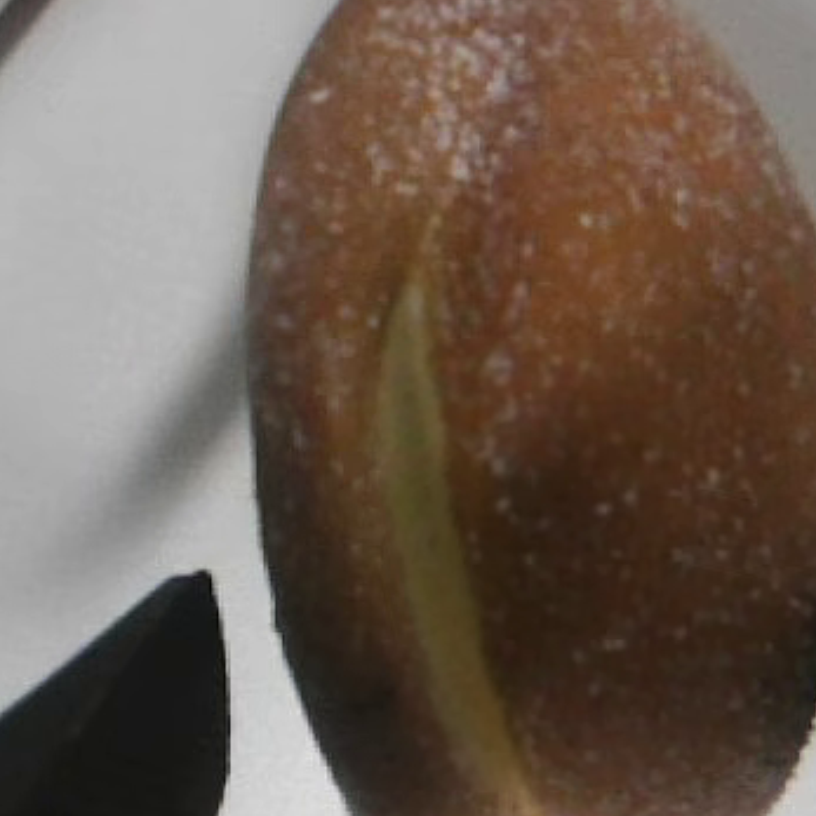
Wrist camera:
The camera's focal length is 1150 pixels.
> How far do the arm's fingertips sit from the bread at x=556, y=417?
Approximately 3.1 cm
